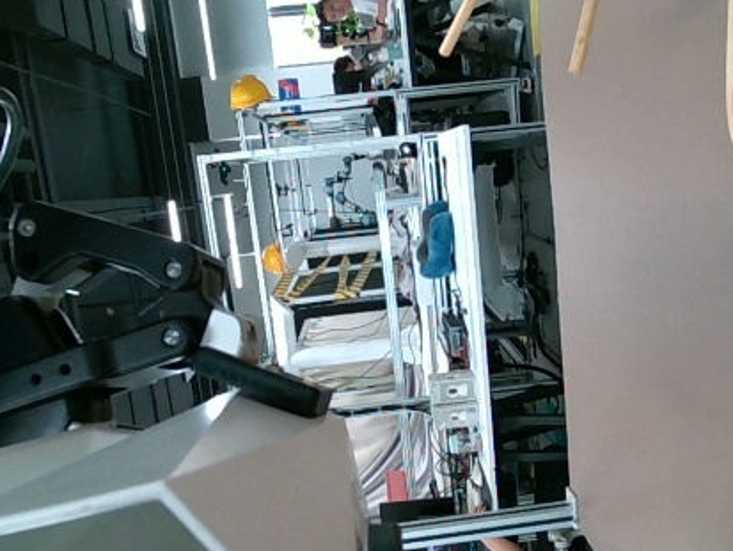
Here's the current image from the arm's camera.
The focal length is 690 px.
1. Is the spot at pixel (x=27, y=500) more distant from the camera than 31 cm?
No.
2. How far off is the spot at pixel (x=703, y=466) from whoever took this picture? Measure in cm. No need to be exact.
Around 77 cm.
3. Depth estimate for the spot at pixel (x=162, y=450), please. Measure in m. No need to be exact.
Around 0.15 m.
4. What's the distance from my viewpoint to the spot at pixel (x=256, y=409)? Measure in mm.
Around 183 mm.
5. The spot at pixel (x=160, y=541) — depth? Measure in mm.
Around 158 mm.
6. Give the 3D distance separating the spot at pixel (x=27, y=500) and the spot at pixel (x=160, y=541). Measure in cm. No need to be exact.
Around 4 cm.
